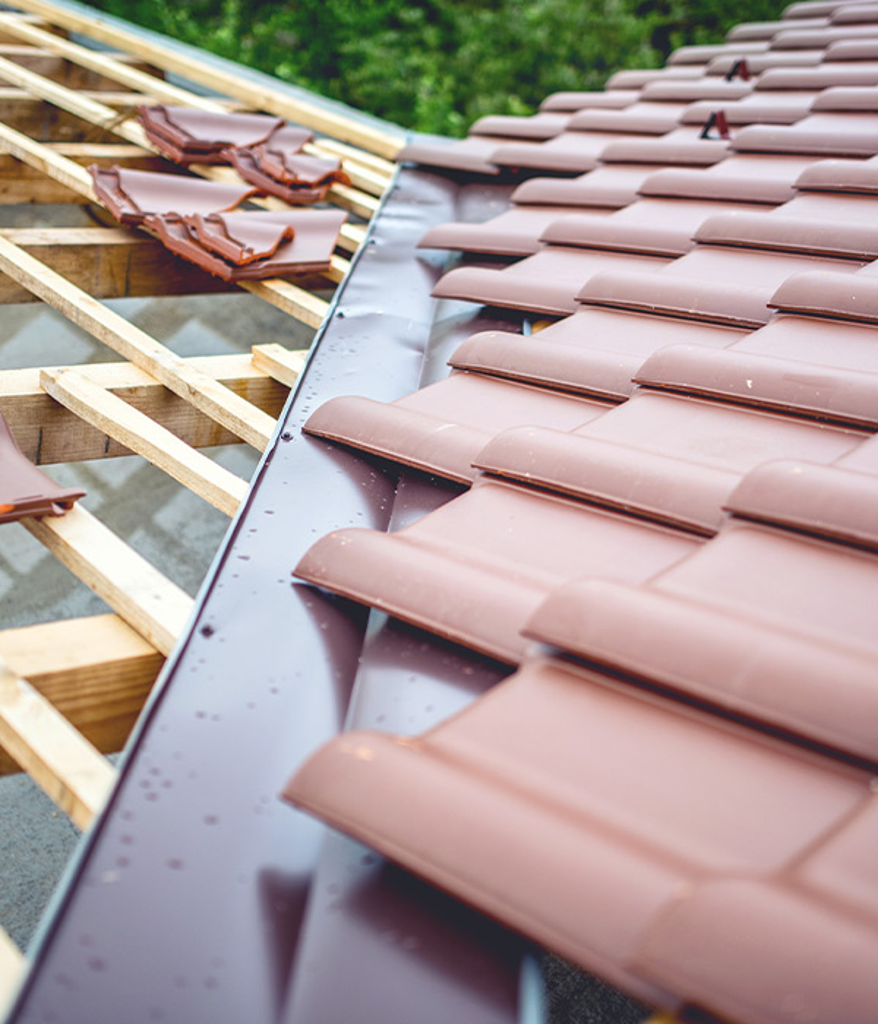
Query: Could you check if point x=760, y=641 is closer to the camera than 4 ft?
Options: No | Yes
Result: No
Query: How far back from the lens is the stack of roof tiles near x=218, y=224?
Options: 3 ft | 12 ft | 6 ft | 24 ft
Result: 12 ft
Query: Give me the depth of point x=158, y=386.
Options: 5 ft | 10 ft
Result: 10 ft
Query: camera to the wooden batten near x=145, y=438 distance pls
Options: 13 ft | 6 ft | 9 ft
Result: 9 ft
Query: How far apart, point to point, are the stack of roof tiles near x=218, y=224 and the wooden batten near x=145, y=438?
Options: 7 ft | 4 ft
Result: 4 ft
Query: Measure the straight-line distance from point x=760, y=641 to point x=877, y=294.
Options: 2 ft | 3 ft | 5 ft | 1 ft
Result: 3 ft
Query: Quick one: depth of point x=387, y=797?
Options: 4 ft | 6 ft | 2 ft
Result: 6 ft
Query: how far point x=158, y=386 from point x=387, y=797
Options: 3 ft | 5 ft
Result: 5 ft
